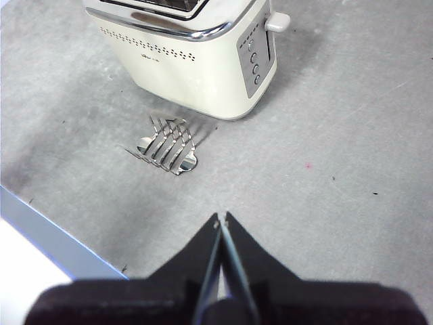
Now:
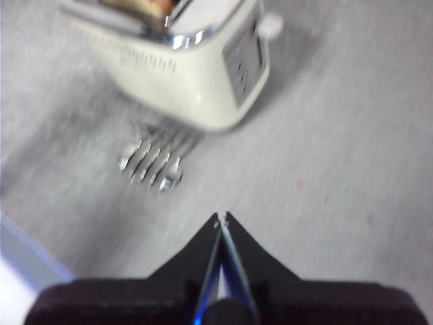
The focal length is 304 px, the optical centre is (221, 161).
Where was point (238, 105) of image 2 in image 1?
[249, 96]
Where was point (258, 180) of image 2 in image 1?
[269, 163]
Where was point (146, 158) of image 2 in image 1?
[163, 146]
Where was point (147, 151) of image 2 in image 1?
[164, 140]
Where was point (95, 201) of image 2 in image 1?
[116, 187]
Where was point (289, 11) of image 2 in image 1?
[292, 15]
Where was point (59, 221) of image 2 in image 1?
[82, 205]
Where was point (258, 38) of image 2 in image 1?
[266, 35]
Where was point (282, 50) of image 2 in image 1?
[287, 48]
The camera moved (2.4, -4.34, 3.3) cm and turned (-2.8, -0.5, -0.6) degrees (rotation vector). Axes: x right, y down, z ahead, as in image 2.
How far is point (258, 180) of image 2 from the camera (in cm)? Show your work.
Same point in image 1: (269, 163)
Lens distortion: small
Without the rotation = (269, 163) rotated by (2.8, 0.5, 0.6) degrees = (272, 149)
Parallax in y = 149 − 180 = -31 px
Pixels from centre = 149 − 161 = -12 px
Depth = (focal length × move down − pixels from centre × move ahead) ÷ parallax = (304 × (-4.34) − (-12) × 3.3) ÷ (-31) = (-1319.36 − (-39.6)) ÷ (-31) = -1279.76 ÷ (-31) = 41.3 cm
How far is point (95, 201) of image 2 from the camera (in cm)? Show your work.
Same point in image 1: (116, 187)
Lens distortion: small
Without the rotation = (116, 187) rotated by (2.8, 0.5, 0.6) degrees = (119, 171)
Parallax in y = 171 − 201 = -30 px
Pixels from centre = 171 − 161 = 10 px
Depth = (focal length × move down − pixels from centre × move ahead) ÷ parallax = (304 × (-4.34) − 10 × 3.3) ÷ (-30) = (-1319.36 − 33) ÷ (-30) = -1352.36 ÷ (-30) = 45.1 cm
